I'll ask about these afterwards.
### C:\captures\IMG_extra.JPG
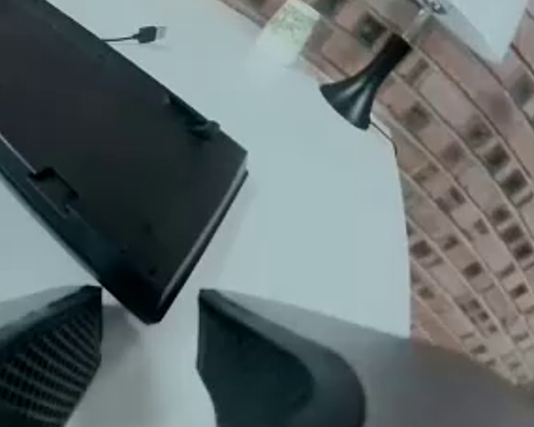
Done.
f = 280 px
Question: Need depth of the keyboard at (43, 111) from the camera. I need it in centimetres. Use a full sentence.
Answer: In camera coordinates, the keyboard at (43, 111) has a depth of 10.1 centimeters.

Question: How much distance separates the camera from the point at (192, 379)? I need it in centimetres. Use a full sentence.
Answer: The photo places the point at (192, 379) at a depth of 11.8 centimeters.

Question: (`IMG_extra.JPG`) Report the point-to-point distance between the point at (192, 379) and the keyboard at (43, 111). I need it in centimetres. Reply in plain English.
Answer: Straight-line distance, the point at (192, 379) to the keyboard at (43, 111): 14.4 centimeters.

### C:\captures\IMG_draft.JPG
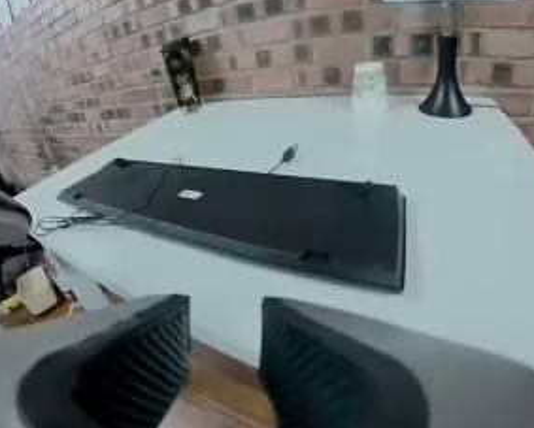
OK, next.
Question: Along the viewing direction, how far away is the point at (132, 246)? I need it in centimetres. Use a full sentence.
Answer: The point at (132, 246) lies at roughly 28.5 centimeters from the camera.

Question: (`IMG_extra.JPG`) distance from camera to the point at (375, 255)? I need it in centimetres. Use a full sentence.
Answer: The point at (375, 255) has a depth from the camera of 26.6 centimeters.

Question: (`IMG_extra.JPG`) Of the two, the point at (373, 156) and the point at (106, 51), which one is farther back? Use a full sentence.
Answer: Measured from the camera, the farther of the point at (373, 156) and the point at (106, 51) is the point at (373, 156).

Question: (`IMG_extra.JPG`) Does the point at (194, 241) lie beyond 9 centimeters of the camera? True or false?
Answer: true

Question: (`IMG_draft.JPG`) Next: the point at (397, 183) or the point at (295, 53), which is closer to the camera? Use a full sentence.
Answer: Checking the point at (397, 183) against the point at (295, 53), the one with less depth is the point at (397, 183).

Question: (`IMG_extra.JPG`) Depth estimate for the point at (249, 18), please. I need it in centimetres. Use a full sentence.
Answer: Judging by eye, the point at (249, 18) is 47.8 centimeters from the camera.

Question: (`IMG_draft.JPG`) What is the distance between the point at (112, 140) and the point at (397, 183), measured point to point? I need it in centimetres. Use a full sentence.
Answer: Measured in 3D, the distance from the point at (112, 140) to the point at (397, 183) is 118.2 centimeters.

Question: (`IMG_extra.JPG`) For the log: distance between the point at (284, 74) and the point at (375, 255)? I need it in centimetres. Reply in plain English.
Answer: Straight-line distance, the point at (284, 74) to the point at (375, 255): 26.8 centimeters.

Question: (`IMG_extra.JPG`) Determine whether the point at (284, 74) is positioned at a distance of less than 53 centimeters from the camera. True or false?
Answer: true

